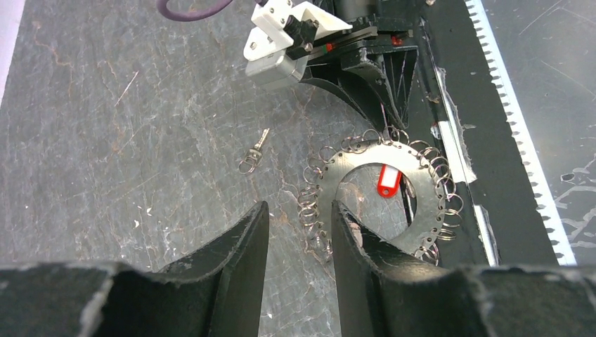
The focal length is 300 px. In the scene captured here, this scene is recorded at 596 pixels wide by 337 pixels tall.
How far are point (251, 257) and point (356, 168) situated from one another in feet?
0.850

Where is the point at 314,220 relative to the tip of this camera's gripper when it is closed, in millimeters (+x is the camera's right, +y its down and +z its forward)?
(15, 38, 193)

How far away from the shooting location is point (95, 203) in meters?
0.447

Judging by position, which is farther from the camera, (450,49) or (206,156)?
(206,156)

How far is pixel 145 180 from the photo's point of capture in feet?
1.411

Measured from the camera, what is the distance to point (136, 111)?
1.551ft

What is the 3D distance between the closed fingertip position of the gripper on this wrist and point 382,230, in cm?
19.5

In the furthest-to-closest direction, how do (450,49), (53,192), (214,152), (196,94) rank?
(53,192), (196,94), (214,152), (450,49)

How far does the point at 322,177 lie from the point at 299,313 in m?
0.150

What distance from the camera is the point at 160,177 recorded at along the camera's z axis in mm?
424

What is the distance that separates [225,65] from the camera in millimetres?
443

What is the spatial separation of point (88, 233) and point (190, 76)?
27.5cm

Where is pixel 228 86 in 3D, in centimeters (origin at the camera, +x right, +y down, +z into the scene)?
(-10.5, -11.8, 43.1)

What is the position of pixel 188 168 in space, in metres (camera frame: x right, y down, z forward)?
(-0.155, -0.001, 0.413)

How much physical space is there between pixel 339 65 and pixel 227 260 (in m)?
0.230

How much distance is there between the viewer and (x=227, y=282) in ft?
0.220

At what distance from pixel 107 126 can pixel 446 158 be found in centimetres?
49.7

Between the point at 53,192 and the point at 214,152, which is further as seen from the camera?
the point at 53,192

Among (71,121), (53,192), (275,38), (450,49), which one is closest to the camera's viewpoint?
(275,38)

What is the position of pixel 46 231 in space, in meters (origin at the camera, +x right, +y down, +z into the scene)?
(-0.395, 0.095, 0.462)

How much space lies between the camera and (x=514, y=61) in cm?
32.2

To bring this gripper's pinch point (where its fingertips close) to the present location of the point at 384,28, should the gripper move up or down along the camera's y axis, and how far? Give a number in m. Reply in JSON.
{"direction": "up", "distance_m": 0.134}

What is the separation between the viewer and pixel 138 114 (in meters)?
0.471

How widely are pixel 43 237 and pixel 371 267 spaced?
1.871ft

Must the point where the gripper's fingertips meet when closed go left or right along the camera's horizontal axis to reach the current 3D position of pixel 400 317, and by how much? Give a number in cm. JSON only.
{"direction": "right", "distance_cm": 1.9}

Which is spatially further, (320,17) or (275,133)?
(275,133)

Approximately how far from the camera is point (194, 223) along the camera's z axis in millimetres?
387
